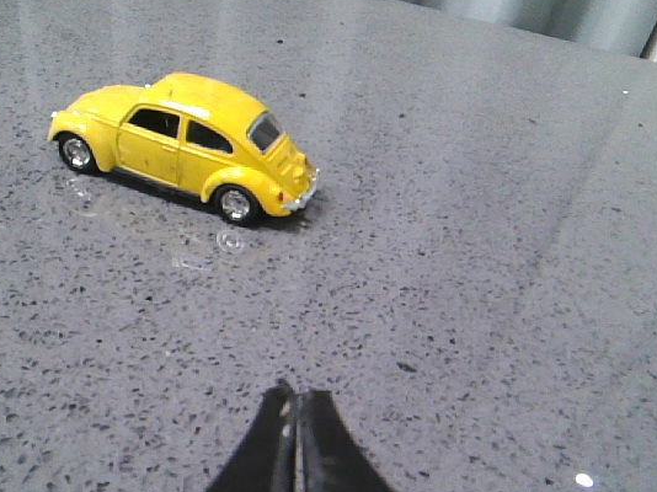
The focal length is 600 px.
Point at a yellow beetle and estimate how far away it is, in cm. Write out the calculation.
Position in the image: (188, 132)
Edge pixels: (75, 101), (316, 182)
Size in the image = √((316 − 75)² + (182 − 101)²) = 254 px
Actual size ≈ 10.2 cm
Distance = focal length × actual size ÷ size in the image = 600 × 10.2 ÷ 254 = 24.1 cm
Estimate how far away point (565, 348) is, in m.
0.21
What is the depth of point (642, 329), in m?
0.23
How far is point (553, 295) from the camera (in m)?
0.24
